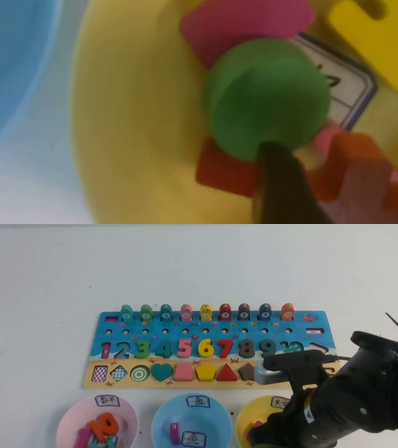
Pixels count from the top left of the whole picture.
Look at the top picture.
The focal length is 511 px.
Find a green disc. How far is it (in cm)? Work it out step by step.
Pixel: (268, 96)
Opposite edges: (207, 114), (327, 78)
Size in the image = √((327 - 207)² + (114 - 78)²) = 125 px
Actual size ≈ 3.2 cm
Distance = focal length × actual size / size in the image = 511 × 3.2 / 125 = 13.1 cm
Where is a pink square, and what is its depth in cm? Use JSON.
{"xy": [252, 5], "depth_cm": 14.2}
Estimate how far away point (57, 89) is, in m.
0.167
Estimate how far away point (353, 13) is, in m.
0.141
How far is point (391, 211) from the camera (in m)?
0.117
